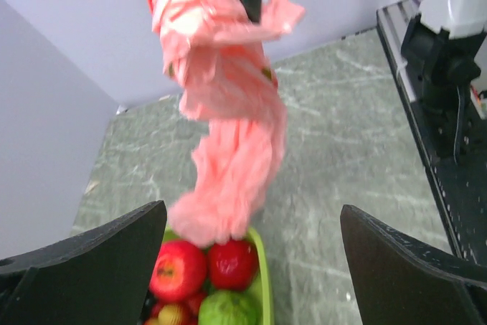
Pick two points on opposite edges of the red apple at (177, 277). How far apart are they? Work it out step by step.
Real span ≈ 7.4 cm
Edges: (170, 302), (189, 243)
Apparent span = √((189 − 170)² + (302 − 243)²) = 62 px
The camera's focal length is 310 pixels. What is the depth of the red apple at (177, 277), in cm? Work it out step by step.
Distance = focal length × real span / apparent span = 310 × 7.4 / 62 = 37.0 cm
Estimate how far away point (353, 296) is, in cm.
39.7
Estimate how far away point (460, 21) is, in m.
0.34
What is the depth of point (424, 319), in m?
0.07
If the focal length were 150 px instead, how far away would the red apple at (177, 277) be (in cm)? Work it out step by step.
Distance = focal length × real span / apparent span = 150 × 7.4 / 62 = 17.9 cm
